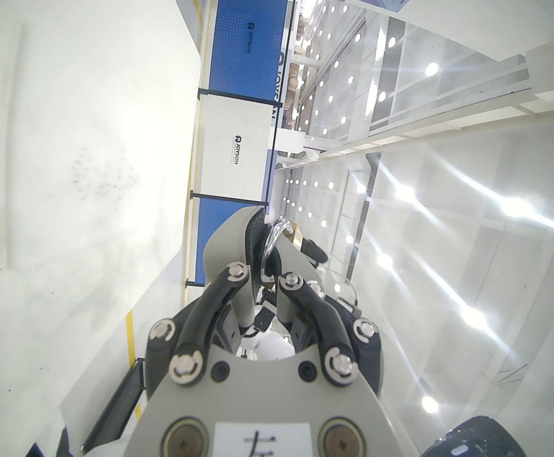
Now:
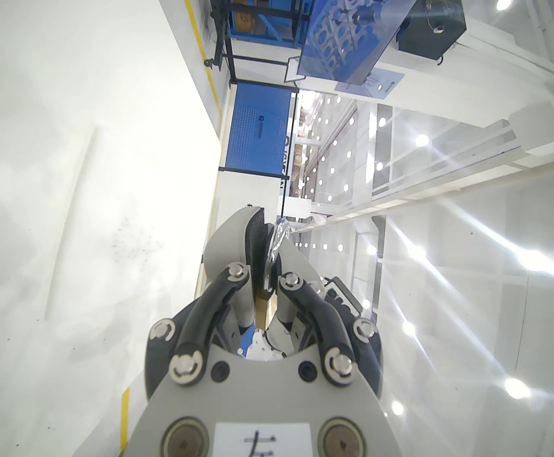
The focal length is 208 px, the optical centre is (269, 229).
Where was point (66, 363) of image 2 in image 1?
[47, 308]
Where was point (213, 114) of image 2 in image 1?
[191, 20]
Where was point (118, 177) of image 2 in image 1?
[64, 93]
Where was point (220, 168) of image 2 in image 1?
[200, 91]
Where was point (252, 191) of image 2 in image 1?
[240, 121]
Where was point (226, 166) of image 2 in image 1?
[209, 88]
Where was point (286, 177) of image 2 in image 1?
[279, 105]
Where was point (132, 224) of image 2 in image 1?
[94, 155]
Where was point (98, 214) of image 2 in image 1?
[46, 143]
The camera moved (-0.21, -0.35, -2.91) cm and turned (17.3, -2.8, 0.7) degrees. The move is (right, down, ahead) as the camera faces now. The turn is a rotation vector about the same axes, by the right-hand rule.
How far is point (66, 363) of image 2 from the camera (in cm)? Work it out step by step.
Same point in image 1: (47, 308)
Lens distortion: too large to triangulate
Depth by eye ≈ 20.8 cm
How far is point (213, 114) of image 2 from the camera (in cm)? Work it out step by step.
Same point in image 1: (191, 20)
Lens distortion: too large to triangulate
Depth by eye ≈ 270.3 cm
